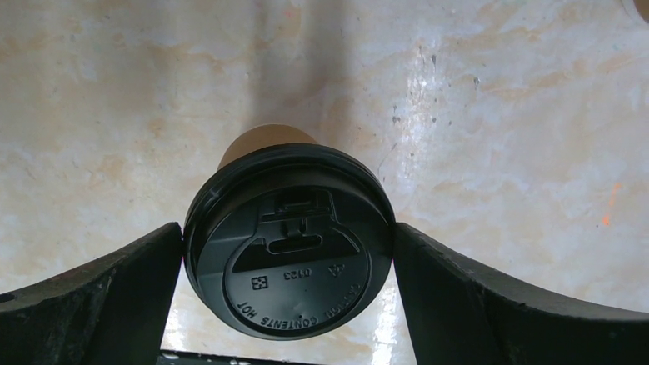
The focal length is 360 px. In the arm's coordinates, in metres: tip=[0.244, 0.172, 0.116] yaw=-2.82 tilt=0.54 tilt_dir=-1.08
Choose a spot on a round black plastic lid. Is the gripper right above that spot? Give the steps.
Round black plastic lid: pixel (289, 222)
Going straight down, the gripper lands at: (286, 228)
Error right in the image ≈ 0.003 m
Error up in the image ≈ 0.011 m
Image right, in the arm's axes = (cos(yaw), sin(yaw)) = (cos(-2.82), sin(-2.82)) = (-0.949, -0.316)
Image up, in the arm's axes = (-sin(yaw), cos(yaw)) = (0.316, -0.949)
Move = error right · image right + error up · image up = 0.003 · (-0.949, -0.316) + 0.011 · (0.316, -0.949) = (0.001, -0.011) m
Target = tip + move = (0.244, 0.172) + (0.001, -0.011) = (0.245, 0.161) m
Distance to move = √(0.001² + (-0.011)²) = 0.011 m
Lined up (within 0.02 m)? 0.011 < 0.02, so yes
